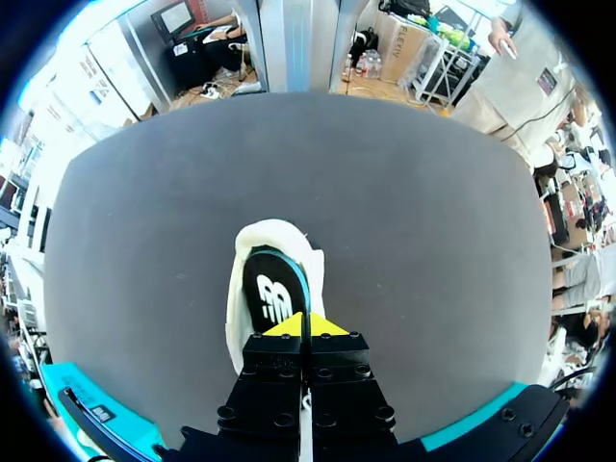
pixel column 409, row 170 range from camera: 287 millimeters.
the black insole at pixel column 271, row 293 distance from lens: 156 millimeters.
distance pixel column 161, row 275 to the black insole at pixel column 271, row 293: 199 millimeters.
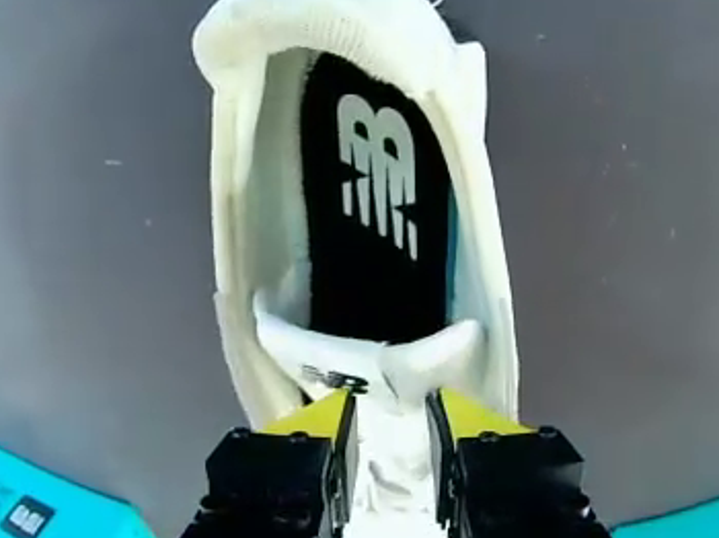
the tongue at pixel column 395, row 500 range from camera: 154 millimeters.
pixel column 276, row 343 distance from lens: 117 millimeters.
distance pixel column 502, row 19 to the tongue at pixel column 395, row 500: 204 millimeters.
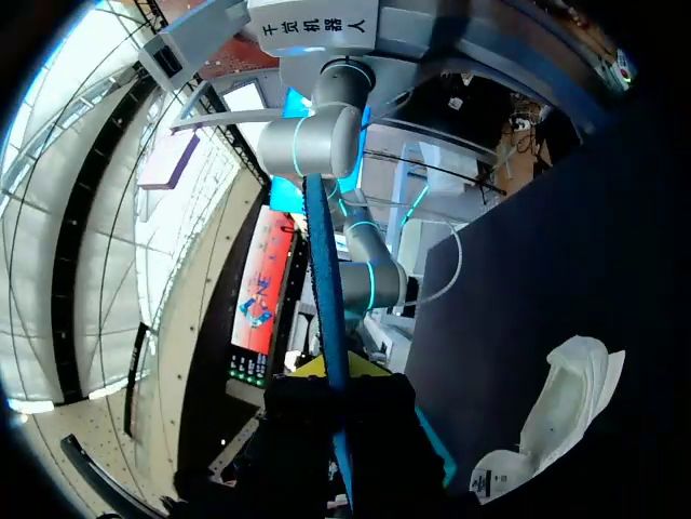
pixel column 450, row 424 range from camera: 442 millimeters.
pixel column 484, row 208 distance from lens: 1783 millimeters.
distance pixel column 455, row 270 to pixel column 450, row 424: 478 millimeters.
